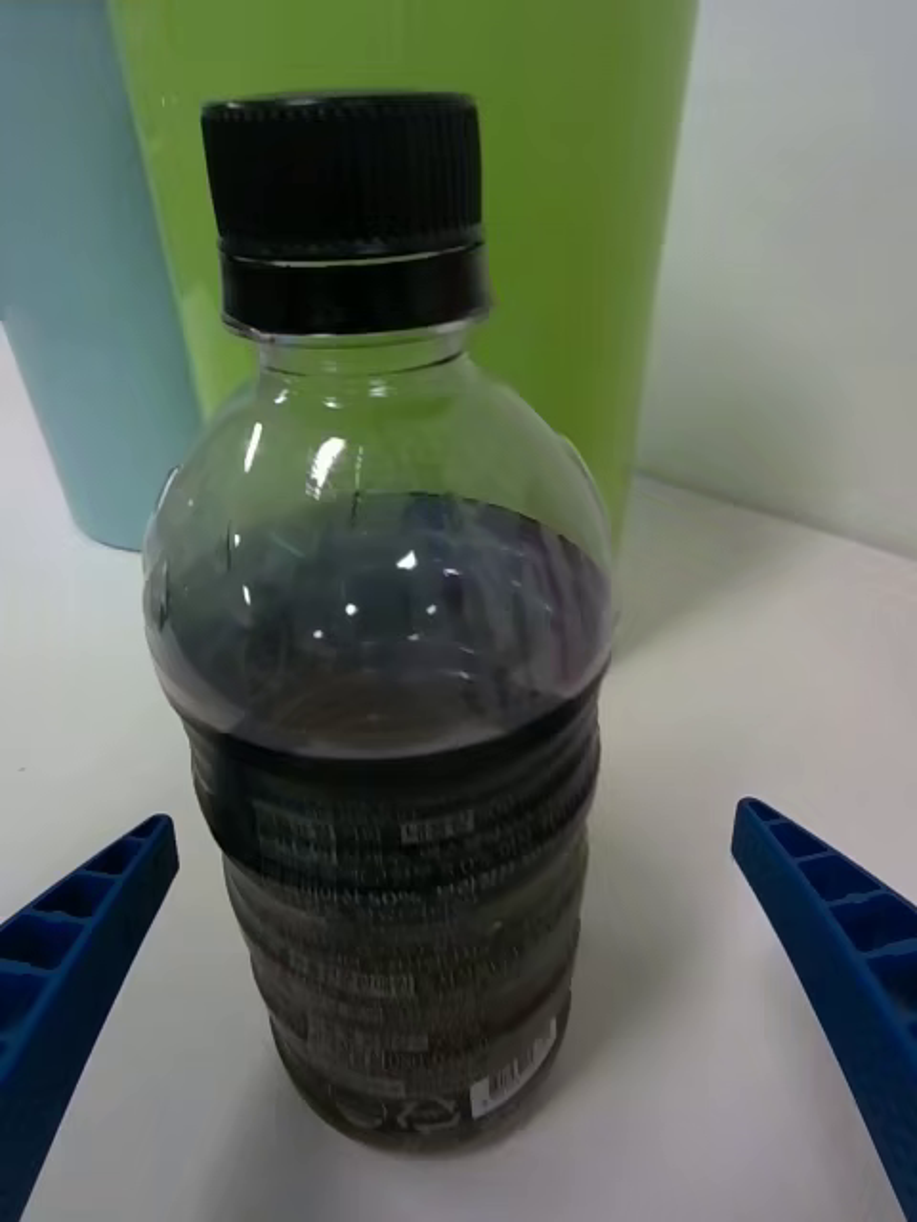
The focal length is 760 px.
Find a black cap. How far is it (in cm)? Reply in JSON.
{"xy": [306, 214], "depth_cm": 7.5}
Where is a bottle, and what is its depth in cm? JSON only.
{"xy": [383, 634], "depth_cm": 8.6}
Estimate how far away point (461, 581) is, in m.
0.09
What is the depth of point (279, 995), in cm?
13.4
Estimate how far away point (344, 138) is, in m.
0.07
